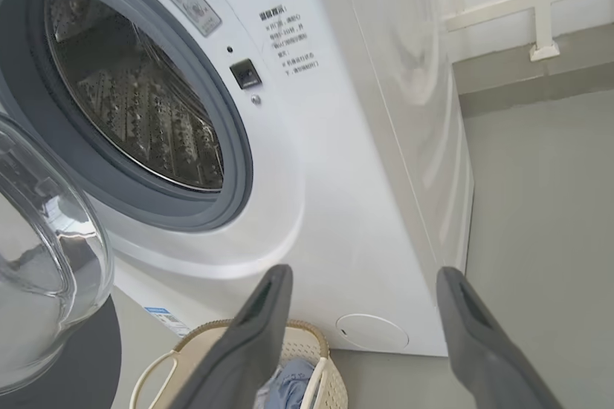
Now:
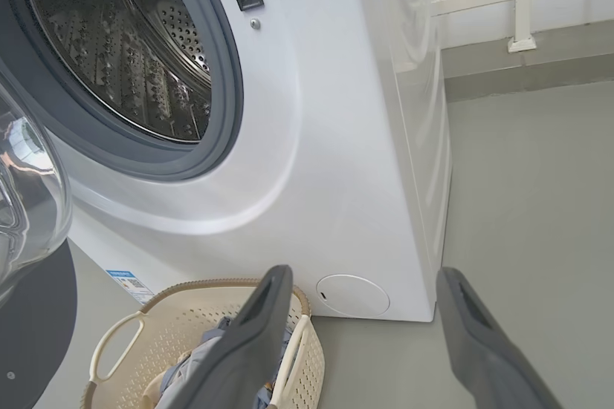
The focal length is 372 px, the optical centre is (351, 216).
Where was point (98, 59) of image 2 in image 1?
[128, 112]
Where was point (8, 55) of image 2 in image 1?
[44, 127]
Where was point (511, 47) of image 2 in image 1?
[532, 55]
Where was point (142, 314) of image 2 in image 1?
[175, 352]
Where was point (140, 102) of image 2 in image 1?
[169, 148]
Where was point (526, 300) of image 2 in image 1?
[552, 333]
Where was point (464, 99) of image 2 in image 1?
[485, 112]
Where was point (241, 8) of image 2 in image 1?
[241, 87]
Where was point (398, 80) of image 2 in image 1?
[397, 136]
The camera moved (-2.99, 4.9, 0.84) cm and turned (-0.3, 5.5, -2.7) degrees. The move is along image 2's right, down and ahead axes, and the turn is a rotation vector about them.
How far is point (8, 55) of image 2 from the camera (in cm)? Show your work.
In image 1: (44, 127)
Lens distortion: too large to triangulate
Depth ≈ 39.6 cm
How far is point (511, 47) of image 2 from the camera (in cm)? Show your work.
In image 1: (532, 55)
Lens distortion: small
Without the rotation = (532, 55) rotated by (0.3, -5.5, 2.7) degrees = (497, 67)
Shift in y = 67 - 47 = 20 px
Pixels from centre = 67 - 216 = -149 px
Depth = (focal length · move down - pixels from centre · move ahead) / shift = (372 · 4.9 - (-149) · 0.84) / 20 = (1822.8 - (-125.16)) / 20 = 1947.96 / 20 = 97.4 cm
